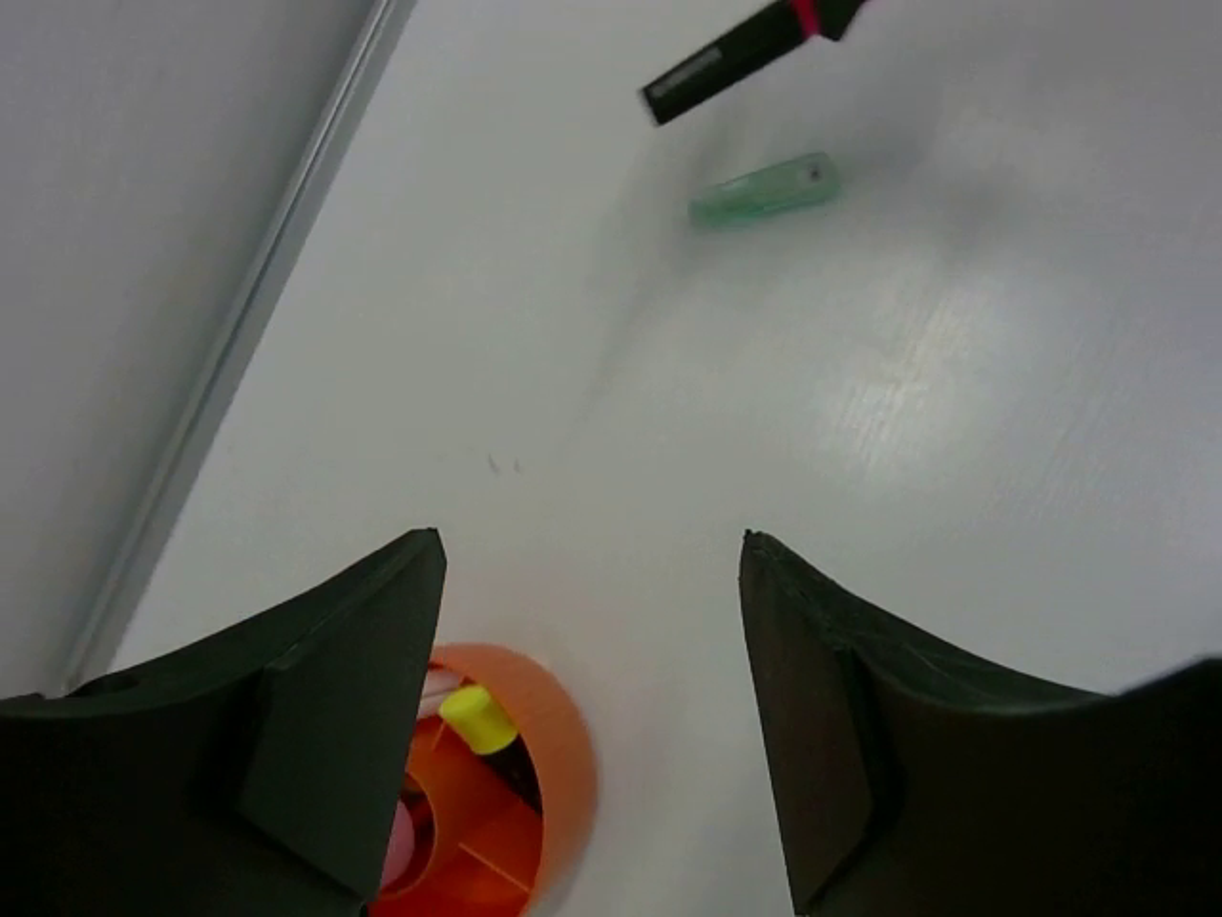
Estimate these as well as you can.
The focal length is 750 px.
How long do you think the green highlighter seen at 799,182 is, in inches?

approximately 3.4 inches

Any idea how wide the green highlighter seen at 799,182 is, in inches?

approximately 1.1 inches

Kindly provide the distance between the green highlighter seen at 799,182 and the yellow cap seen at 468,711. In inches, please.

approximately 13.2 inches

How much is the width of the yellow cap seen at 468,711, in inches?

approximately 0.9 inches

